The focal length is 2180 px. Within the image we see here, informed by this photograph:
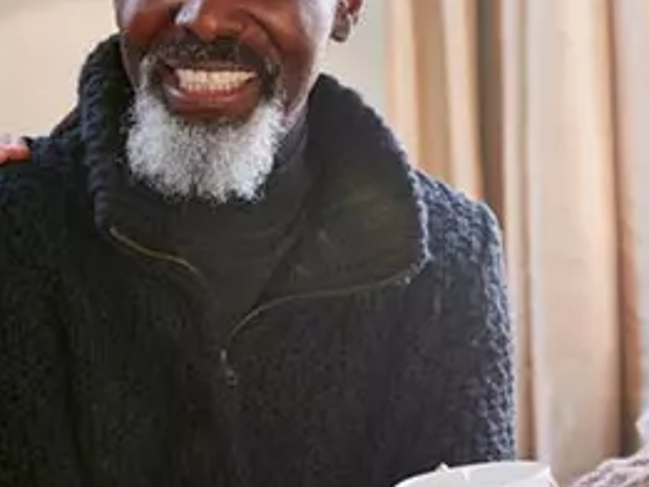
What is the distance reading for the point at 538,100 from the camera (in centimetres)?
265

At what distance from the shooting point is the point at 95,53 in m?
1.77

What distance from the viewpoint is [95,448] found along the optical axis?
1.59 metres

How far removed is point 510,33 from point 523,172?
6.8 inches

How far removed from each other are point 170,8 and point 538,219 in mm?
1065

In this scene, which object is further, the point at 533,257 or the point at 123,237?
the point at 533,257

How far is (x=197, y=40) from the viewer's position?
166 centimetres

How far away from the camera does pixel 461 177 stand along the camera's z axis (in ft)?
8.94

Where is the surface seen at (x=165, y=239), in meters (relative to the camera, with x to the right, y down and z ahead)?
(-0.12, 0.00, 1.64)

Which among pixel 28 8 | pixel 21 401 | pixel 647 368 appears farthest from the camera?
pixel 28 8

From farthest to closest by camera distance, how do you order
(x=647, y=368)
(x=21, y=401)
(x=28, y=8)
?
(x=28, y=8) > (x=647, y=368) > (x=21, y=401)

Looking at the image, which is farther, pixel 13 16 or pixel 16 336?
pixel 13 16

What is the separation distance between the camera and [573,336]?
2649 mm

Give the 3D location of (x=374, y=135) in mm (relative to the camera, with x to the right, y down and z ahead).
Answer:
(40, -86, 1749)

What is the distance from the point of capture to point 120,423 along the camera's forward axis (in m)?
1.59

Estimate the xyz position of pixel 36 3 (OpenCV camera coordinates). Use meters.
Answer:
(-0.41, -0.34, 3.12)

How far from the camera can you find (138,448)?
160cm

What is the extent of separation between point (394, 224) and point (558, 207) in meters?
0.97

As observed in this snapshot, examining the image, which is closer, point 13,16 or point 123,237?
point 123,237

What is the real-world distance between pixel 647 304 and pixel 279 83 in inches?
42.6

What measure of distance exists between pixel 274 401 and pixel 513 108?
113cm

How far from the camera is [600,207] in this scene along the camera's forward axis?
104 inches

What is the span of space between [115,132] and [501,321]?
13.3 inches
